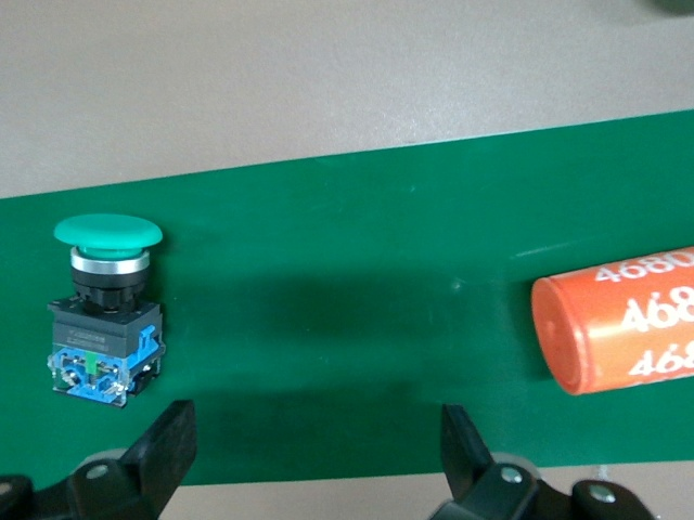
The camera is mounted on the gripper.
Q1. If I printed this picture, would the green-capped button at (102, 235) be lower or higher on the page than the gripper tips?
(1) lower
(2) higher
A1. (2)

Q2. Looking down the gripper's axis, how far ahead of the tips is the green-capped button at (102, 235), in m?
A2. 0.009m

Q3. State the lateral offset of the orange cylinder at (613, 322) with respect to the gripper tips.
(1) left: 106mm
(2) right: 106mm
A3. (2)

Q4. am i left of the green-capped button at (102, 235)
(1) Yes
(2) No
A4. (2)

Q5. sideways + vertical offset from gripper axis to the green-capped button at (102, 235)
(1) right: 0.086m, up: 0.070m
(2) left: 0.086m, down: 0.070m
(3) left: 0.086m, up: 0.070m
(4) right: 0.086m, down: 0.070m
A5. (3)

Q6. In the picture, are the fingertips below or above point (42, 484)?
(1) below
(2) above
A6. (2)

